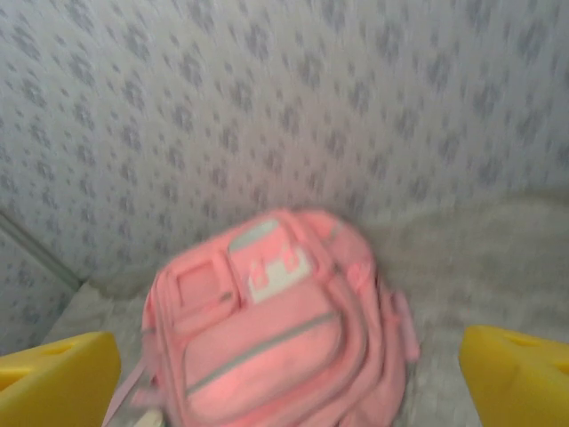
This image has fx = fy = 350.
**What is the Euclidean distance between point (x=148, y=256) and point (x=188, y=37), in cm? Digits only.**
52.8

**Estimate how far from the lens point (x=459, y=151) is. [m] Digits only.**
0.570

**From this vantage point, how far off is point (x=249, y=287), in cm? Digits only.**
55.4

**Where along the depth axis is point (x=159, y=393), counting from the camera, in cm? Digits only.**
54.4

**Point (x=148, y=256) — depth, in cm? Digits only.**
84.2

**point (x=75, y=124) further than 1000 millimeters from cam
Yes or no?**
no

